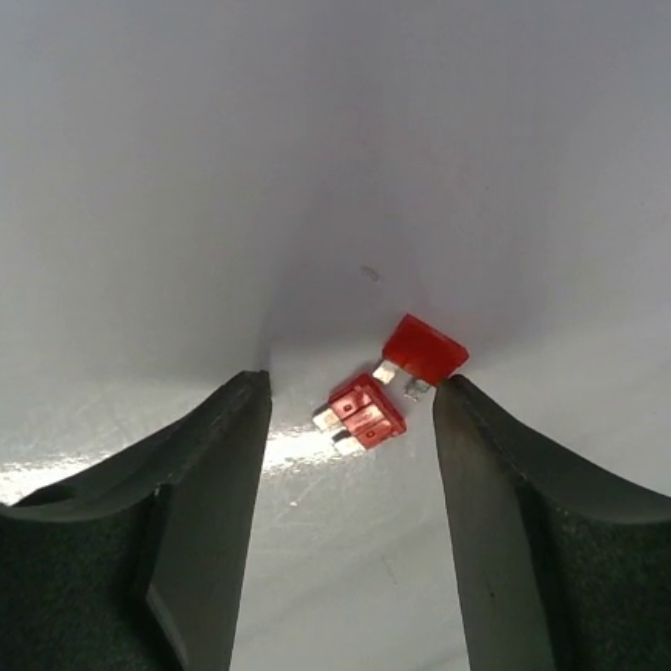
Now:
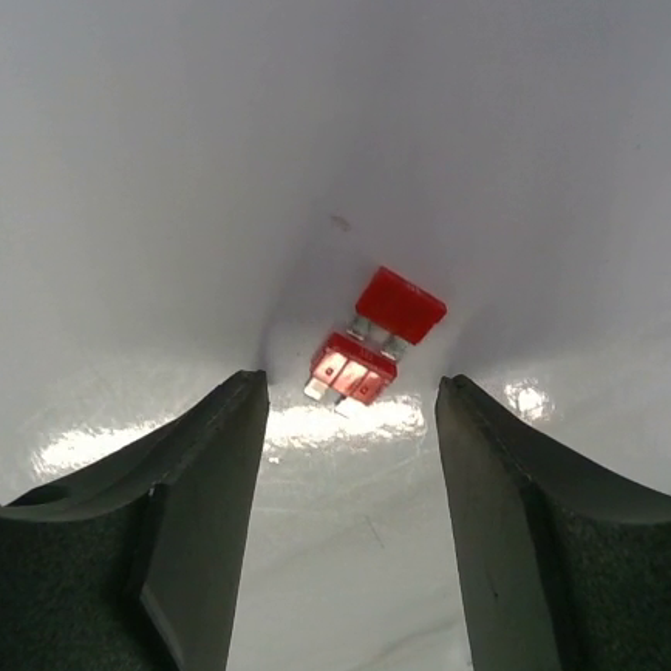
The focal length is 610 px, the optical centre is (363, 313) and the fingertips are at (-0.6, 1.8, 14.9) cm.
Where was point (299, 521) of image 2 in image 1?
[315, 562]
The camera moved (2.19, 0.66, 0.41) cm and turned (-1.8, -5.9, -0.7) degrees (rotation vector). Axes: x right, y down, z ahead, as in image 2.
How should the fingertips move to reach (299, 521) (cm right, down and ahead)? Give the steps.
Match in image 1: (315, 562)
Lens distortion: small
Corrected for the turn = (315, 562) rotated by (1.8, 5.9, 0.7) degrees = (375, 539)
Disparity in x = 375 − 299 = 76 px
Pixels from centre = 375 − 363 = 12 px
Depth = (focal length × move right − pixels from centre × move ahead) / disparity = (610 × 2.19 − 12 × 0.41) / 76 = (1335.9 − 4.92) / 76 = 1330.98 / 76 = 17.5 cm
Right of the camera = (x − centre x) × depth / focal length = (299 − 363) × 17.5 / 610 = -1.8 cm
Down from the camera = (y − centre y) × depth / focal length = (521 − 313) × 17.5 / 610 = 6.0 cm
From the fingertips = (right, down, depth) − fingertips = (-1.8, 6.0, 17.5) − (-0.6, 1.8, 14.9) = (-1.2, 4.2, 2.6) cm
Would the fingertips close on that exact spot? no
